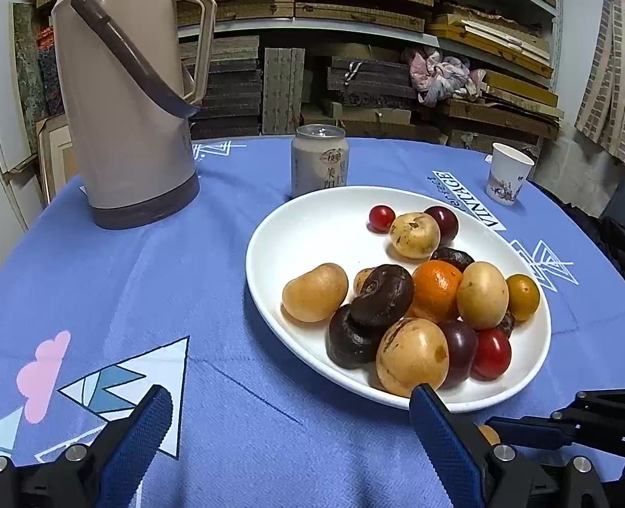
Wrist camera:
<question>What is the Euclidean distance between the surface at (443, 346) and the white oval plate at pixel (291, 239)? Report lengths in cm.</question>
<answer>around 16.9cm</answer>
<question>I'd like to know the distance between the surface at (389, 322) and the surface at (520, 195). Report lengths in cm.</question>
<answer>around 48.1cm</answer>
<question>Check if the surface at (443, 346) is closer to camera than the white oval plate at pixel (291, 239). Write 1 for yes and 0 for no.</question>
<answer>1</answer>
